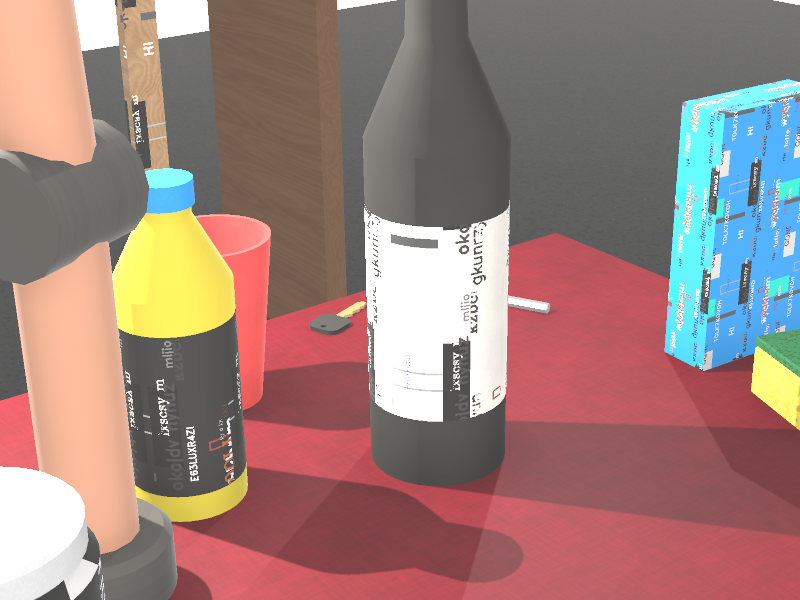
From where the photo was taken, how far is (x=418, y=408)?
2.337 ft

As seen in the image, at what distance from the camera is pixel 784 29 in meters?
5.537

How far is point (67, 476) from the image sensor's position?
0.597m

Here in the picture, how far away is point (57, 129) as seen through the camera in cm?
53.7

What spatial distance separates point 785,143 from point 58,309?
1.532 ft

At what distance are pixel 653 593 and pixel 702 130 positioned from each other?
11.61 inches

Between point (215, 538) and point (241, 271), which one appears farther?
point (241, 271)

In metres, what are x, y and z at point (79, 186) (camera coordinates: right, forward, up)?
(-0.129, 0.542, 0.046)

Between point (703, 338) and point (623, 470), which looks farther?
point (703, 338)

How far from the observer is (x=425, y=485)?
2.397 ft

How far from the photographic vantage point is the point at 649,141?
4150mm

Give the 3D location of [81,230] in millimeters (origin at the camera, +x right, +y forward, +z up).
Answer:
(-129, 545, 28)

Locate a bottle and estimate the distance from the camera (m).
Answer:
(180, 358), 0.664 m

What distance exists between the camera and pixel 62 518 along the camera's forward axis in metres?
0.482

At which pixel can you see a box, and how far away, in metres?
(735, 224), 0.819 metres

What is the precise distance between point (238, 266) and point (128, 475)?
18.3 centimetres

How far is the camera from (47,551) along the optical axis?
0.463 meters

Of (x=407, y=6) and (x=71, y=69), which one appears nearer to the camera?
(x=71, y=69)

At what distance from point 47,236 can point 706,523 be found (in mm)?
366
